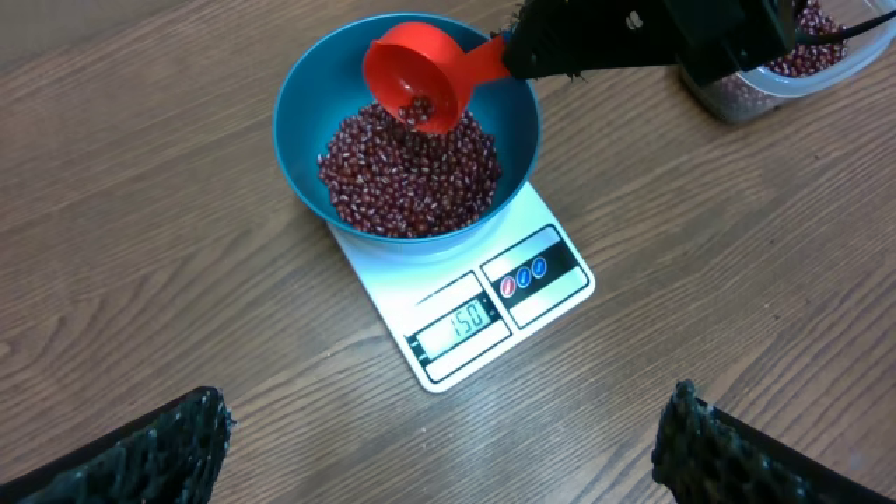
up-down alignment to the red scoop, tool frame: 5.5 centimeters up
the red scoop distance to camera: 24.8 centimeters
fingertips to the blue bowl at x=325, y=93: 28.5 centimeters
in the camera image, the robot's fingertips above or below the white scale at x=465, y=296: below
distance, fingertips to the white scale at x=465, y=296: 23.8 centimeters
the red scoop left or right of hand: left
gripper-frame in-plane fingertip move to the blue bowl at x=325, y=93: 8.9 centimeters left / 3.2 centimeters up
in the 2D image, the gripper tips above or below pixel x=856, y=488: above
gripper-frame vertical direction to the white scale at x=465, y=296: down
